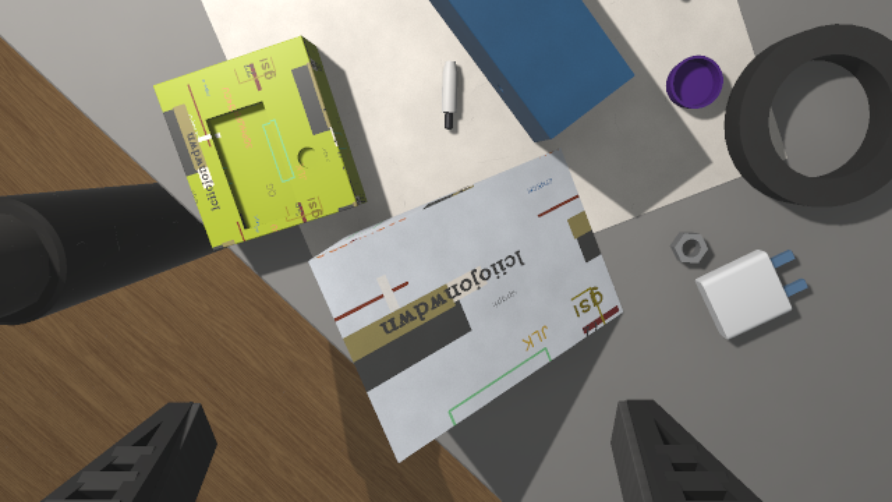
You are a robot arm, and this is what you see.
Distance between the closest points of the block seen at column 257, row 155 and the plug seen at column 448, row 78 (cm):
6.6 cm
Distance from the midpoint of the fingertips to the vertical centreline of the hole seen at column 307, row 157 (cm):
10.0 cm
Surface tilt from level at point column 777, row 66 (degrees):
0 degrees
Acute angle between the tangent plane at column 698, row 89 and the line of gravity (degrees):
90 degrees
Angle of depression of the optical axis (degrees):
81 degrees
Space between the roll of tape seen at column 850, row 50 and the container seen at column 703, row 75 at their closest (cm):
1.1 cm
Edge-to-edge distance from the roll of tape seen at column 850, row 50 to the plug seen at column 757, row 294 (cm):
3.0 cm
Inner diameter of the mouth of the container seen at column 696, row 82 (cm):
2.9 cm
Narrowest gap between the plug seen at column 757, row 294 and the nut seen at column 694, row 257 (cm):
1.2 cm
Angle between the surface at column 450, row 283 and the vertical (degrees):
56 degrees
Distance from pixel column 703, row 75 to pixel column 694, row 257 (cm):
11.9 cm
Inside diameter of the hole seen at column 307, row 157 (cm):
1.3 cm
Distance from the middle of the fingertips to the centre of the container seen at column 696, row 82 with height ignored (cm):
17.5 cm
